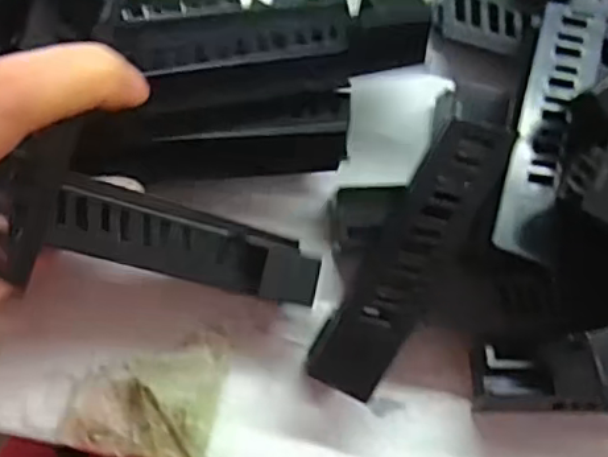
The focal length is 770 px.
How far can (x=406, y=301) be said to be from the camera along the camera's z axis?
242mm

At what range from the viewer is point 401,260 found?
24.1 centimetres

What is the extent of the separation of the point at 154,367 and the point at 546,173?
0.141m

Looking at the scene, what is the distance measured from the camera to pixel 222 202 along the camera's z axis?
0.266 meters

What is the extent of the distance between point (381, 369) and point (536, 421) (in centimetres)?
6.7

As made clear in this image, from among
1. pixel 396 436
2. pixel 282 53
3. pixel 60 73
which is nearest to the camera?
pixel 60 73

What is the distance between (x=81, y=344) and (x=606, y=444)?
186mm

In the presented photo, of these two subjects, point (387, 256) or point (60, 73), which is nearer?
point (60, 73)

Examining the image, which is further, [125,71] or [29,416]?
[29,416]

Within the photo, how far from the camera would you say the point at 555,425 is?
27.0 cm

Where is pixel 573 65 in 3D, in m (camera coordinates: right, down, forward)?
(0.090, -0.055, 0.257)

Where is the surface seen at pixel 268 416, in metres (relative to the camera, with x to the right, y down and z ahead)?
(-0.012, 0.064, 0.261)

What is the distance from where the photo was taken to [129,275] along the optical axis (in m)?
0.256

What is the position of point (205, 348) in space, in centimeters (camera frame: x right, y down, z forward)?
(-3.3, 4.0, 25.4)

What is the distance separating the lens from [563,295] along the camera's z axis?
25.4 centimetres

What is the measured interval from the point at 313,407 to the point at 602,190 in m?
0.117

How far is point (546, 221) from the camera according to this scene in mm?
240

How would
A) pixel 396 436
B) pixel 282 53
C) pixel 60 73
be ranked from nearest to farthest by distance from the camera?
pixel 60 73, pixel 282 53, pixel 396 436

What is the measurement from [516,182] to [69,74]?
0.443 ft

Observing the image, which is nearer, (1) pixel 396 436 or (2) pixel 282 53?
(2) pixel 282 53

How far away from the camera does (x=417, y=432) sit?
0.265m

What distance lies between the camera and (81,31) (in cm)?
19.9

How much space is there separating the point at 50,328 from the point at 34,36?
0.334ft
